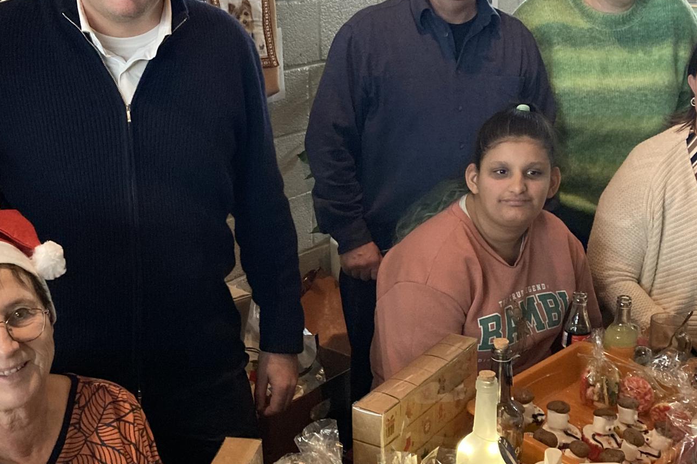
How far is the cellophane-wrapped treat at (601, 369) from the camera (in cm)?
180.9
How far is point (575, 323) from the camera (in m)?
2.031
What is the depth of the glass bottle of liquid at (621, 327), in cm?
193.7
